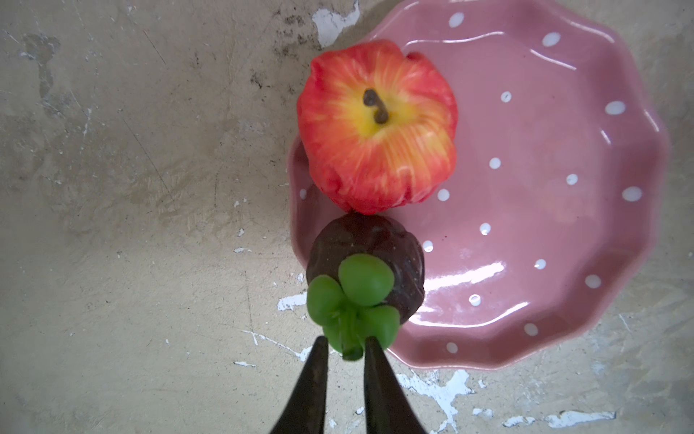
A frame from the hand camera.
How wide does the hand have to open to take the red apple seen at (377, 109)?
around 5.7 cm
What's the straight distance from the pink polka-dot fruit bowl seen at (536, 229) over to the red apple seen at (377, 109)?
around 12.6 cm
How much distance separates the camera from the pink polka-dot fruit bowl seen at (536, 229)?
around 14.4 cm
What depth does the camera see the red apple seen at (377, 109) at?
around 8.4 cm
